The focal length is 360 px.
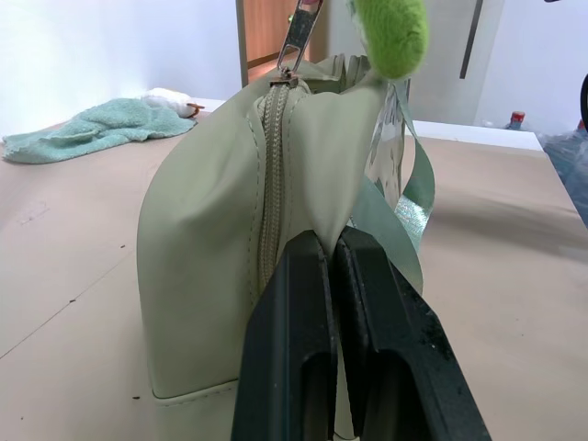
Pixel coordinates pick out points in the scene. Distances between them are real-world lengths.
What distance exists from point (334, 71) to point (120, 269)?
23.5cm

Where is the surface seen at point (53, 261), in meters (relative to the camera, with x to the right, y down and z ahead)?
(-0.207, 0.034, 0.301)

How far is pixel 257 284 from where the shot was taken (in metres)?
0.113

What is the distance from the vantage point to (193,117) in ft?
2.154

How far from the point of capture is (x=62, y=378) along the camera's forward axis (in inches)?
8.20

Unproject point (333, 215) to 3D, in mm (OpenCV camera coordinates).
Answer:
(9, -1, 88)

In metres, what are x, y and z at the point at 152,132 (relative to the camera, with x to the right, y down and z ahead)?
(-0.226, -0.138, 0.559)

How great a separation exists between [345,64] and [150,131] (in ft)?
1.579

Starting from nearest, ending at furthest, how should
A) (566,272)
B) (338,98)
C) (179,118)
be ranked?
(338,98)
(566,272)
(179,118)

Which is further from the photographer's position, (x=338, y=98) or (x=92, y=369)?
(x=92, y=369)

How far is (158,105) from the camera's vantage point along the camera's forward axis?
61.4cm

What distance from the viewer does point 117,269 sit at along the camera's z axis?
0.291 meters

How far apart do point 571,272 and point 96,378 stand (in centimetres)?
35.6

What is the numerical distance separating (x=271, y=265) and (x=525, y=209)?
370 millimetres

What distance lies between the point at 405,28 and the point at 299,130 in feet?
0.143

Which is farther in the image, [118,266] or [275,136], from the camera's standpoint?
[118,266]

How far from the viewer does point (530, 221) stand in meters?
0.360

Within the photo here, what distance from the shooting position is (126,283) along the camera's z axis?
0.278m

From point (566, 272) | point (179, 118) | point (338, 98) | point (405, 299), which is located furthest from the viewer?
point (179, 118)

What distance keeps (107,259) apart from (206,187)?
239 mm

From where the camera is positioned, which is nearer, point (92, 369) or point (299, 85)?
point (299, 85)

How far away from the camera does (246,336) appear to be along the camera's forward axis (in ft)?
0.210

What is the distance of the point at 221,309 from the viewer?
113 millimetres
